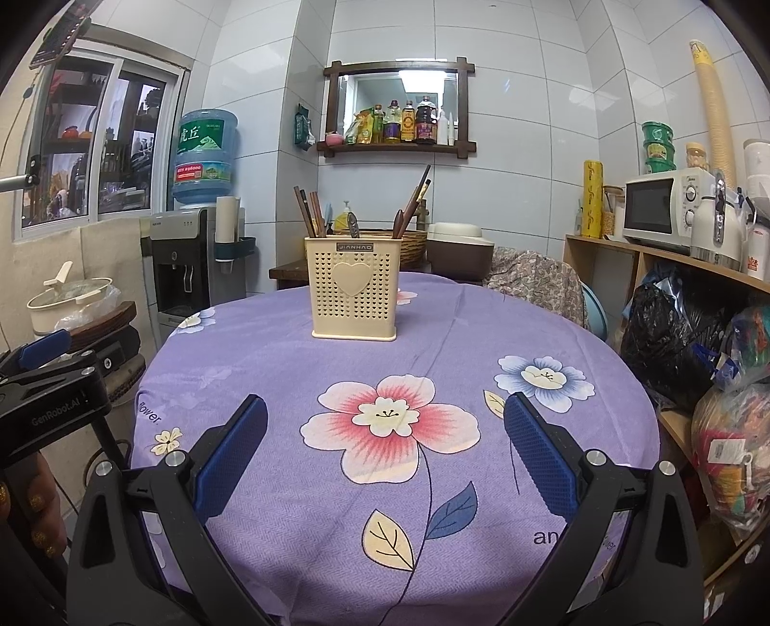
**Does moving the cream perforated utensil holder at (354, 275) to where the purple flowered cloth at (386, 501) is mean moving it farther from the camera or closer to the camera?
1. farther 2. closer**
2.

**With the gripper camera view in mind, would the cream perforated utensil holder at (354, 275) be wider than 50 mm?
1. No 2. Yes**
2.

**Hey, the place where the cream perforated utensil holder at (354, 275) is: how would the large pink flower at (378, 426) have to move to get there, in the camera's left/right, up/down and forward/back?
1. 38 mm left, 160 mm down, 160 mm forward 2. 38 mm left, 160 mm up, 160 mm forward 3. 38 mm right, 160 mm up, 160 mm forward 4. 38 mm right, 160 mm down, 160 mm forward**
2.

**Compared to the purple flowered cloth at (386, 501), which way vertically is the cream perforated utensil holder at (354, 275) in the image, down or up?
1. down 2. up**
2.

